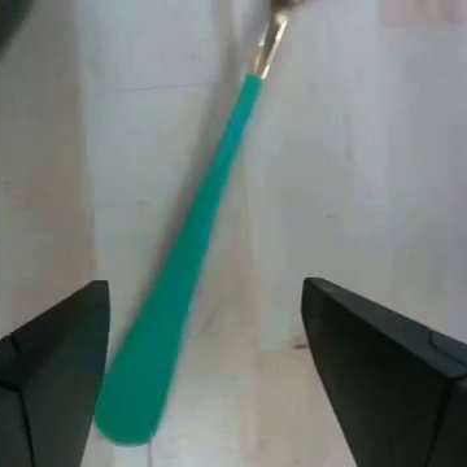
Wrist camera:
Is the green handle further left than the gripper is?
Yep.
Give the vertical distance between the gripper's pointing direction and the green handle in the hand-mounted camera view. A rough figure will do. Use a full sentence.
Relative to where the jaws point in the wrist view, the green handle is 1 inch down.
